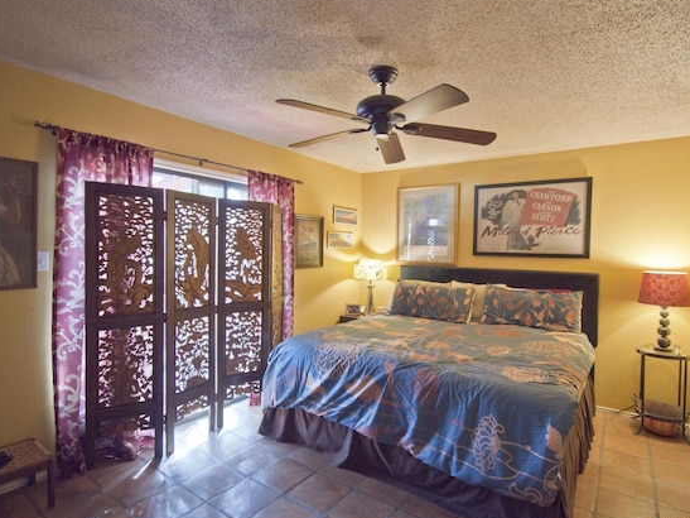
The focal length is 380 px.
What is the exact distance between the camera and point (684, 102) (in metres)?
2.53

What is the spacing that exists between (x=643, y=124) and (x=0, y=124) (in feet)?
14.7

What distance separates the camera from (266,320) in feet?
11.0

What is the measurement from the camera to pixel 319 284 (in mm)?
4516

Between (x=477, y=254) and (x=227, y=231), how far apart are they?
2.72 m

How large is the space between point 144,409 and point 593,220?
4167 millimetres

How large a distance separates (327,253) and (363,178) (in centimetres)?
126

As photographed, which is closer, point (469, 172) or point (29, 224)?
point (29, 224)

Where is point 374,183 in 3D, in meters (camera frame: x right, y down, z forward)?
(0.40, -1.01, 5.09)

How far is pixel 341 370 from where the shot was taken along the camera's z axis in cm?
251

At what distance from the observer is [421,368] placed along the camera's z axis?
2242mm

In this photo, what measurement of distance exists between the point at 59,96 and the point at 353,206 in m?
3.22

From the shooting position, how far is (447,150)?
12.9 ft

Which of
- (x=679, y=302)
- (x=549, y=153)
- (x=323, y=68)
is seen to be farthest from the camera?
(x=549, y=153)

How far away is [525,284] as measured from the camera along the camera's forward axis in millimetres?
3876

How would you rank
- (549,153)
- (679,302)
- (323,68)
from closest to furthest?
1. (323,68)
2. (679,302)
3. (549,153)

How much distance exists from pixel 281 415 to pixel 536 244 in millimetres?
2993

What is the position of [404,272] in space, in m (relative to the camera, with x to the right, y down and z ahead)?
(0.76, 0.17, 4.75)

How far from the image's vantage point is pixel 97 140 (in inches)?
102

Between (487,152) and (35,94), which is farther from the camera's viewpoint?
(487,152)

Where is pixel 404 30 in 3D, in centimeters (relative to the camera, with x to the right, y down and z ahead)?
(29, -110, 181)

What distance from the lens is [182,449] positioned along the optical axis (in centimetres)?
276

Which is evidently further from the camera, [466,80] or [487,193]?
[487,193]
